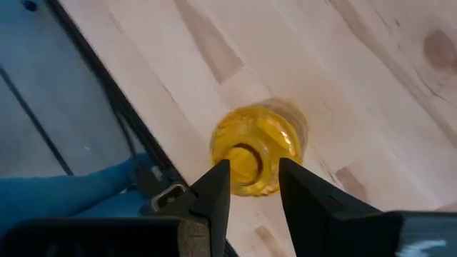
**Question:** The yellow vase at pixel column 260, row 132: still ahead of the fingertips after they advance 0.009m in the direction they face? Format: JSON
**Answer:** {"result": true}

